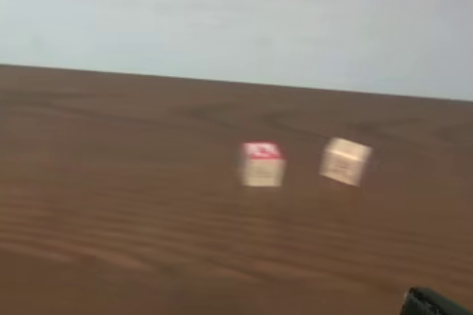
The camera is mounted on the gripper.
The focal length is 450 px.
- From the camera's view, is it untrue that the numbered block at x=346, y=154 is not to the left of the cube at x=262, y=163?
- No.
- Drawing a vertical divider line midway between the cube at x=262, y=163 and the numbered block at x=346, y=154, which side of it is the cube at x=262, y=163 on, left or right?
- Left.
